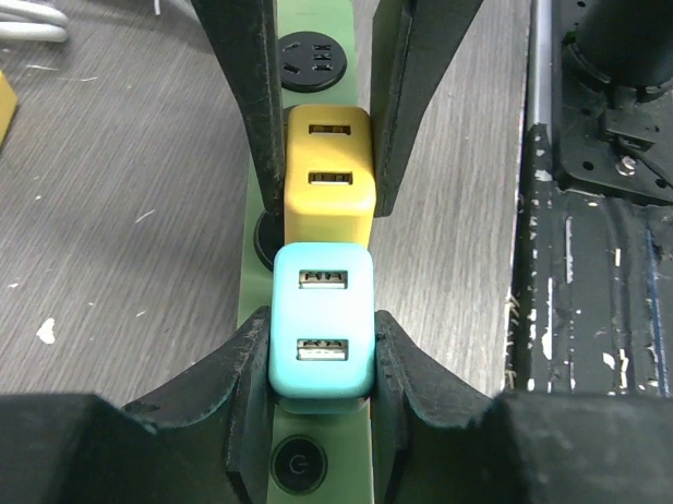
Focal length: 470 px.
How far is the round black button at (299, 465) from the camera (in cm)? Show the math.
True size: about 1.7 cm
Edge pixels: (299, 435), (299, 494)
Size in pixels = 494 - 435 = 59 px
Depth = focal length * true size / size in pixels = 470 * 1.7 / 59 = 13.5 cm
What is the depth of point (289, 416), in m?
0.148
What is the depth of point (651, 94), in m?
0.268
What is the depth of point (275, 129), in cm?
12.0
